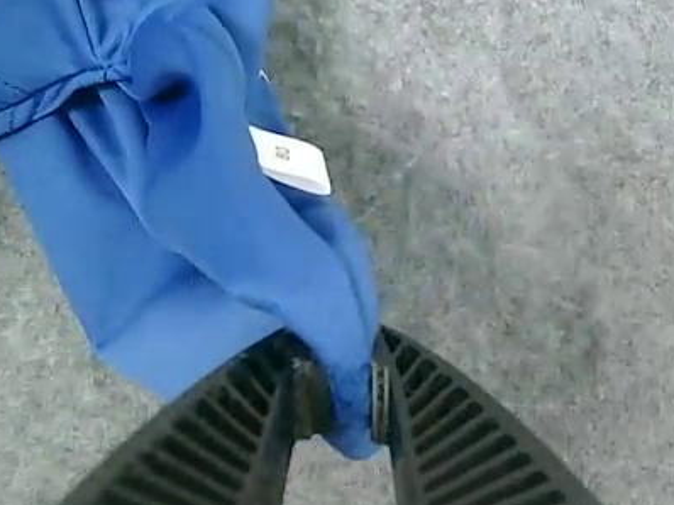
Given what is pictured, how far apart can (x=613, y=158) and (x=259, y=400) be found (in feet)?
0.776

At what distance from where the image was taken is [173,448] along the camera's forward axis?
10.2cm

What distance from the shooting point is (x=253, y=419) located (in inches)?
4.34

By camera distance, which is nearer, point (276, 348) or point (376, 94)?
point (276, 348)

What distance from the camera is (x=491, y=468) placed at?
0.318ft

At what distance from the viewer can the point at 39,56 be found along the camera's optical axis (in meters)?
0.203

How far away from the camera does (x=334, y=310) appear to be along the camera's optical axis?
0.136 m

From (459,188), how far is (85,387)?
149mm

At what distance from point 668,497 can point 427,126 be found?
176mm

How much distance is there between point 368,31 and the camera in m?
0.289

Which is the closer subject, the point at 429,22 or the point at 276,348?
the point at 276,348

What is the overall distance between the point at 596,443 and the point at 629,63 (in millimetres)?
157

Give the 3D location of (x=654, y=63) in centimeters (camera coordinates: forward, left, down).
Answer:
(31.5, -13.6, -8.1)

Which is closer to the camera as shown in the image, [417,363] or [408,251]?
[417,363]

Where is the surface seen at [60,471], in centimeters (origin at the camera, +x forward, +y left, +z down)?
(25.6, 8.8, 7.0)

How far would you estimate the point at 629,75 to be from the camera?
312 mm

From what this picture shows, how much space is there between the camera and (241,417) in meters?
0.111

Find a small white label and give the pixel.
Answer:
[288, 160]
